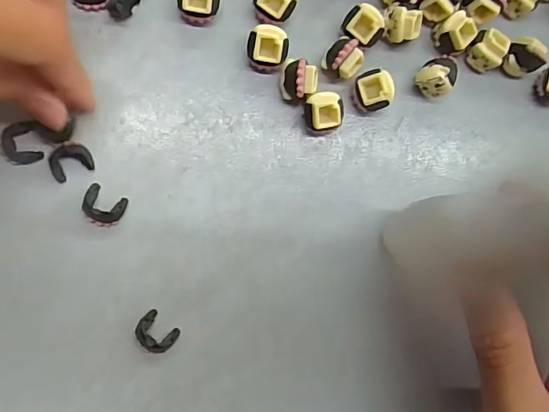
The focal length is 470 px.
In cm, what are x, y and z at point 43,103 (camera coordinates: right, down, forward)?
(-8.1, -3.6, 16.8)

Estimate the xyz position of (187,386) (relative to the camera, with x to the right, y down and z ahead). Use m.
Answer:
(-0.035, 0.072, 0.190)

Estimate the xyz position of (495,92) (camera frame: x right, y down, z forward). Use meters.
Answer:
(0.102, -0.052, 0.213)

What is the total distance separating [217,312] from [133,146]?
75 millimetres

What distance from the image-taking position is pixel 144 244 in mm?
190

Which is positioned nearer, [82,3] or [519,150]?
[82,3]

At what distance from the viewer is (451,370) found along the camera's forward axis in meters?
0.186

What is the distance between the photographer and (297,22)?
20.1 cm

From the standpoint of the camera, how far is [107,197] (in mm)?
189

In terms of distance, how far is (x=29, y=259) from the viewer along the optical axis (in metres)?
0.186

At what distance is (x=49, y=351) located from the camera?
0.187 metres

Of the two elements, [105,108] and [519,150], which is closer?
[105,108]

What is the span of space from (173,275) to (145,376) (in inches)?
1.61

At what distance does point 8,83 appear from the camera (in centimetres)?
15.8

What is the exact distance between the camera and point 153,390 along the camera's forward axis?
0.188 meters

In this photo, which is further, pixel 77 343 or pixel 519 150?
pixel 519 150

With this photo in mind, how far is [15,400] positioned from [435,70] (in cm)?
21.1

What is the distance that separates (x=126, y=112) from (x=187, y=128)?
0.080 feet

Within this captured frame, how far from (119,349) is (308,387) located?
0.079m

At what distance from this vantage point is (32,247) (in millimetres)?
186

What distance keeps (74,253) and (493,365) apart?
0.157m
